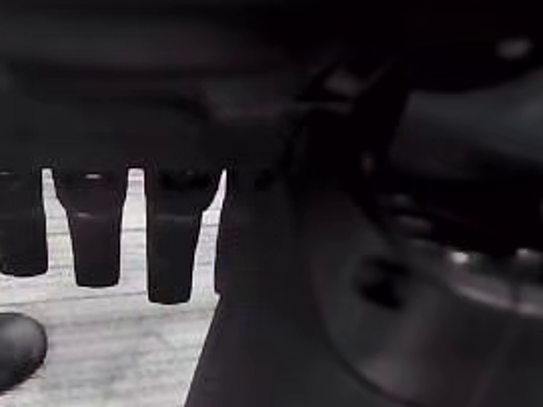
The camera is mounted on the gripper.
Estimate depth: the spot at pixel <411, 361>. 62 millimetres
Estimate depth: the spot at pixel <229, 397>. 74 millimetres
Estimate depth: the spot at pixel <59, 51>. 52 millimetres
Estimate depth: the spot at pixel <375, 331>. 62 millimetres
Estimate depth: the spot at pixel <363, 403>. 65 millimetres
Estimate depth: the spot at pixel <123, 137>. 68 millimetres
